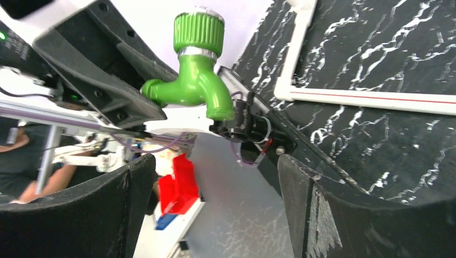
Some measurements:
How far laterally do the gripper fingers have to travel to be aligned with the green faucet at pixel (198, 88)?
Close to 1.2 centimeters left.
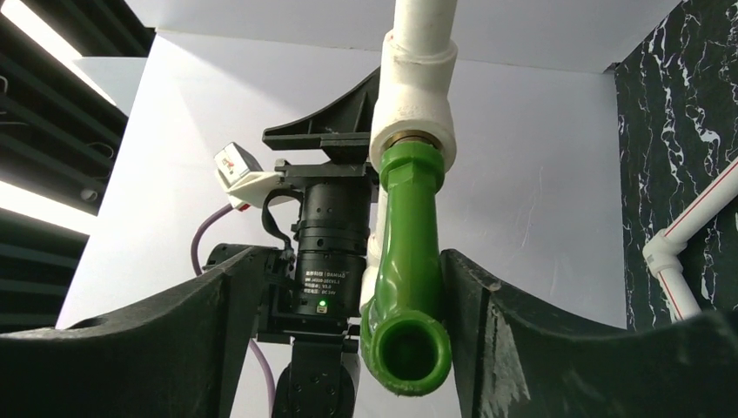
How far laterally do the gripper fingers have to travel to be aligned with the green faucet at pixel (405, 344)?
Close to 1.7 centimeters right.
